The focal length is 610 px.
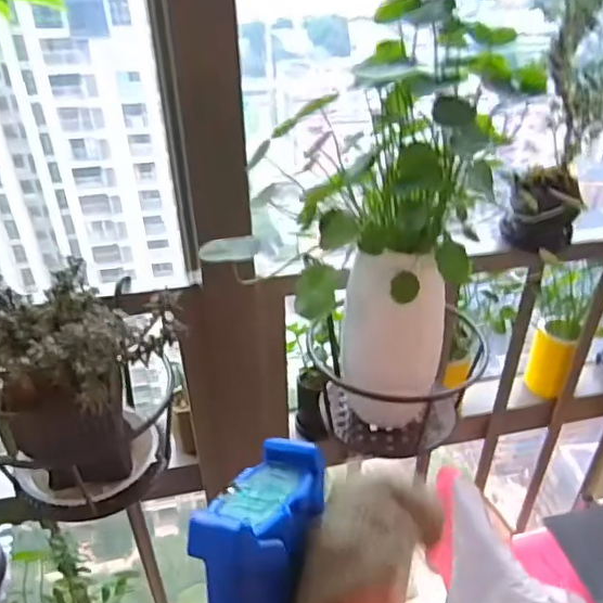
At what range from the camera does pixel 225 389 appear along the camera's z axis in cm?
85.1

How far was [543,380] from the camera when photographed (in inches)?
42.86

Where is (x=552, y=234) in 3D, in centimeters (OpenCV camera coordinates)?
(36.7, -8.4, 90.9)

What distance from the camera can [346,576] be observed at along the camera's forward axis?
20.9 centimetres

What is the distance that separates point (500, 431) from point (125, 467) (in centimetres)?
68.9

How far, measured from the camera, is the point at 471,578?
2.685 ft

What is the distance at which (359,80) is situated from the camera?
0.553m

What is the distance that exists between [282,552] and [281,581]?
0.013 m

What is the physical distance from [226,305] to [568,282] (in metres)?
0.598

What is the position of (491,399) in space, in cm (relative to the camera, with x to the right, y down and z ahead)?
(33.7, 18.1, 104.7)

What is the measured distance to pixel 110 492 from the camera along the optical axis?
2.185 ft

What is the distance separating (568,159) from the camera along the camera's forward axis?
869mm

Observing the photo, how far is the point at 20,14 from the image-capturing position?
2.161 ft

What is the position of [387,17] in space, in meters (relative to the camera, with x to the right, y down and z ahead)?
(0.075, -0.226, 0.565)

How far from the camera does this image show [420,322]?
68.6 centimetres
